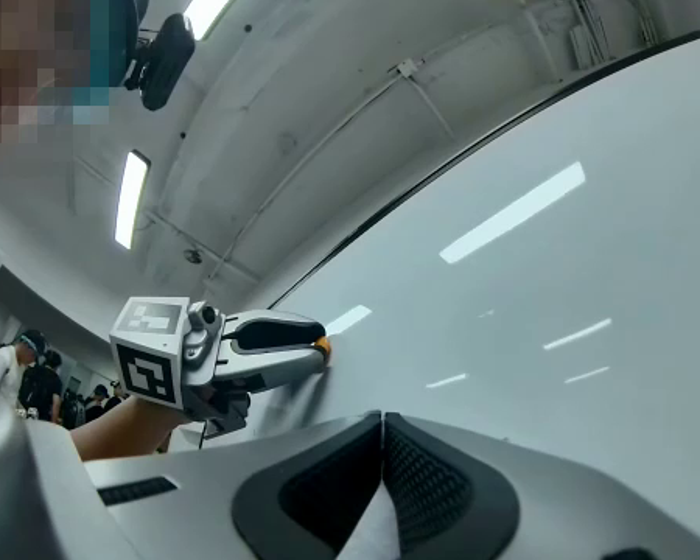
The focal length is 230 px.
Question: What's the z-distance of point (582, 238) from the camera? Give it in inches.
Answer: 3.7

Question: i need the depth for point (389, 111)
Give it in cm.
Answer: 125.6

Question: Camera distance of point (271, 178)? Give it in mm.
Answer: 1906

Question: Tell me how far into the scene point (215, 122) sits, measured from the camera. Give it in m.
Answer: 1.584

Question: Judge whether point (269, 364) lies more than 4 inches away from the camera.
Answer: yes

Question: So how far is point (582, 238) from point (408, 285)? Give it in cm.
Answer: 13.2

